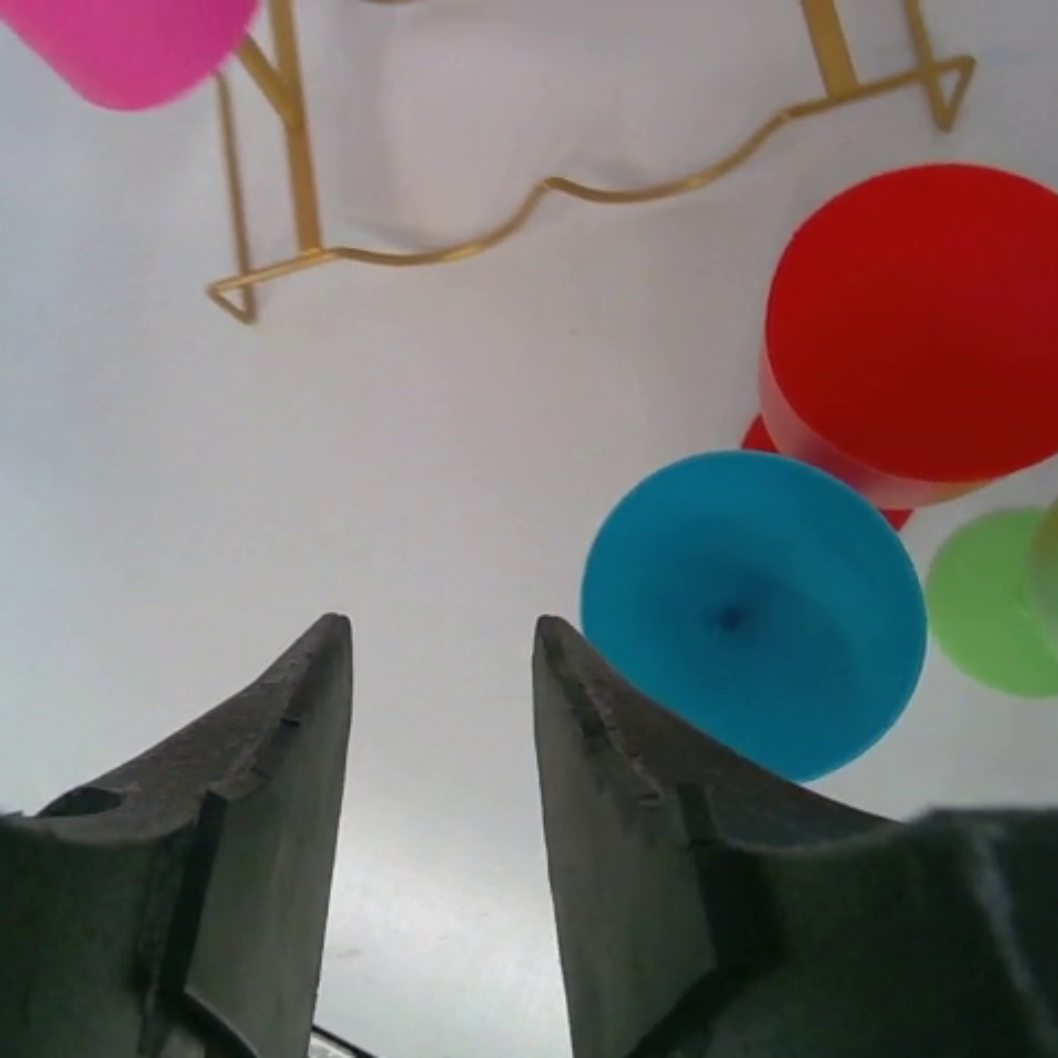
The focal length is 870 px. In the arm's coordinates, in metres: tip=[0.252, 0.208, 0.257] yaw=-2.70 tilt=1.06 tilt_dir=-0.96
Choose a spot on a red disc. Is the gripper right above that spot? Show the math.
Red disc: at (948, 331)
Going straight down, the gripper lands at: (597, 644)
Offset right in the image ≈ 0.108 m
Offset up in the image ≈ 0.076 m
Image right, in the arm's axes = (cos(yaw), sin(yaw)) = (cos(-2.70), sin(-2.70)) = (-0.904, -0.427)
Image up, in the arm's axes = (-sin(yaw), cos(yaw)) = (0.427, -0.904)
Move = offset right × image right + offset up × image up = 0.108 × (-0.904, -0.427) + 0.076 × (0.427, -0.904) = (-0.065, -0.115) m
Target = tip + move = (0.252, 0.208) + (-0.065, -0.115) = (0.187, 0.093) m
Distance to move = √((-0.065)² + (-0.115)²) = 0.132 m
Lined up (within 0.02 m)? 0.132 ≥ 0.02, so no
